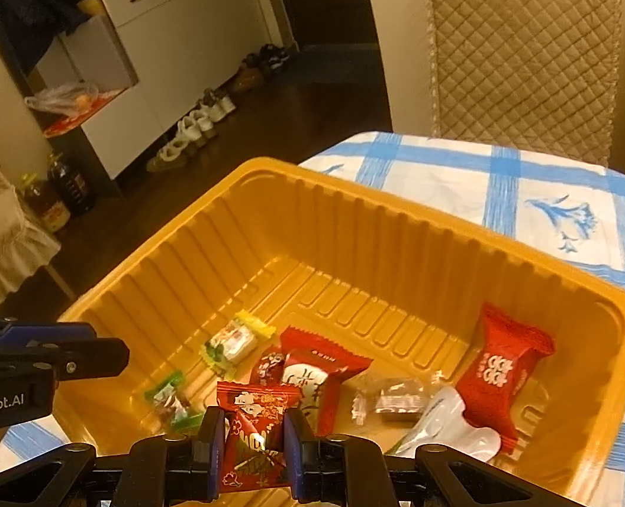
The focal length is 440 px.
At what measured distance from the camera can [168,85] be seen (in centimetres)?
207.4

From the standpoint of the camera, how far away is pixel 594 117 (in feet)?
2.597

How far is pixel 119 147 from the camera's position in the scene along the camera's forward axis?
74.16 inches

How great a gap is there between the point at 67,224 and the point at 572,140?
2021mm

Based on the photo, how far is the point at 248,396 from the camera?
5.32 inches

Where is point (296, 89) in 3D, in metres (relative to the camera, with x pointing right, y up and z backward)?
(-0.072, 0.944, -2.421)

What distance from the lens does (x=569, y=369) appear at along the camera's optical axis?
198 millimetres

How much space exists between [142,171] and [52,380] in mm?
2129

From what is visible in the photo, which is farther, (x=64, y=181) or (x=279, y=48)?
(x=279, y=48)

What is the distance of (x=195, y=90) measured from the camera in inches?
88.66

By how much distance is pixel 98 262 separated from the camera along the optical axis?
1645 mm

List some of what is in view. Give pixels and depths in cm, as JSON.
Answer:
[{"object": "red patterned candy packet", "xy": [255, 436], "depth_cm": 12.6}]

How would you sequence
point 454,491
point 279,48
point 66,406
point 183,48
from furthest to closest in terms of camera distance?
point 279,48 → point 183,48 → point 66,406 → point 454,491

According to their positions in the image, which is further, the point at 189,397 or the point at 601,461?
the point at 189,397

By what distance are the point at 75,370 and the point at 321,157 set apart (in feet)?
1.013

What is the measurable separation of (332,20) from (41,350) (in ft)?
9.938

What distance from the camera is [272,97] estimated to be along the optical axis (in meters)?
2.402

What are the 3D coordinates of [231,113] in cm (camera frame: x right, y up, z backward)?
(-42.6, 78.4, -234.5)
